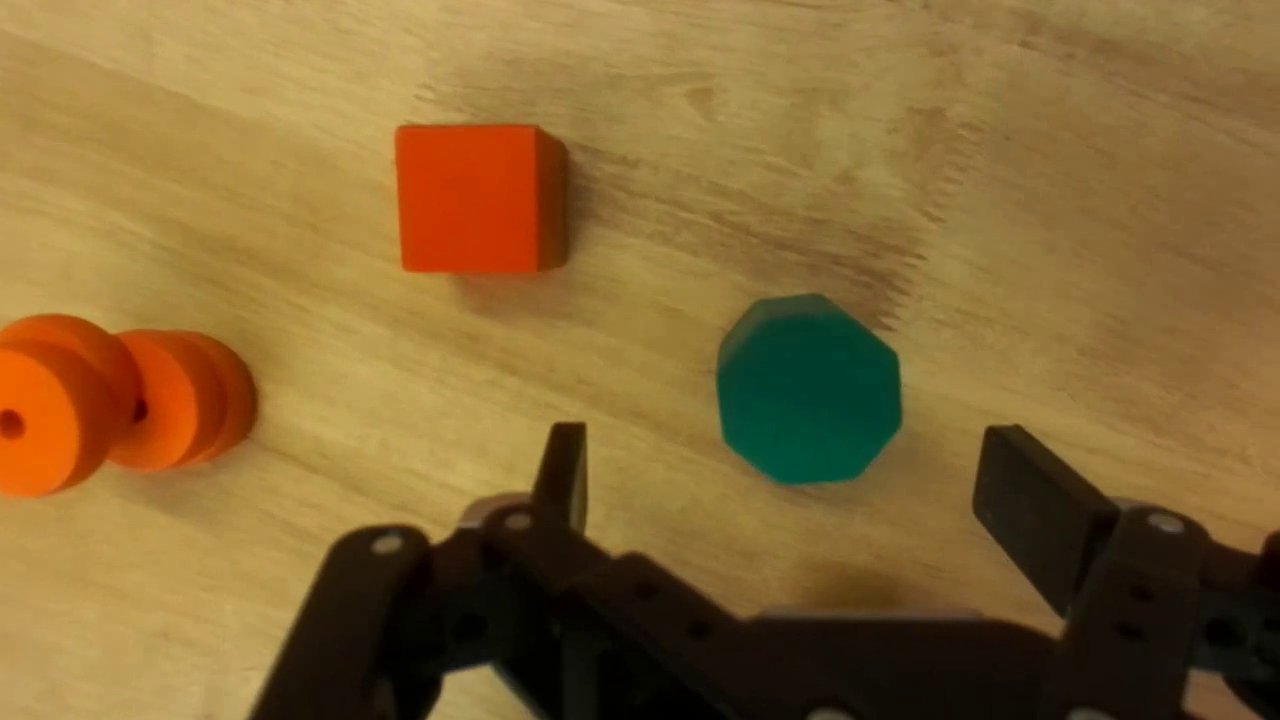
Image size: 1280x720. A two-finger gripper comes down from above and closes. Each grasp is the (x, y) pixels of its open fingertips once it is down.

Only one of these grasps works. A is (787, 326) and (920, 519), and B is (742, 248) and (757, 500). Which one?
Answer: B

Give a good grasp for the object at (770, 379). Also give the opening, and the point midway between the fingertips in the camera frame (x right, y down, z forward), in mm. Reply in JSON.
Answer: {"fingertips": [[685, 432], [911, 317]], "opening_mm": 61, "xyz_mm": [37, 3, 180]}

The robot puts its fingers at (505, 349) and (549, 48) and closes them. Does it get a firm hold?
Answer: Yes

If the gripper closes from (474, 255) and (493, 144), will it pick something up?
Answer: No

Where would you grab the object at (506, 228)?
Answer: [[393, 202], [606, 203]]

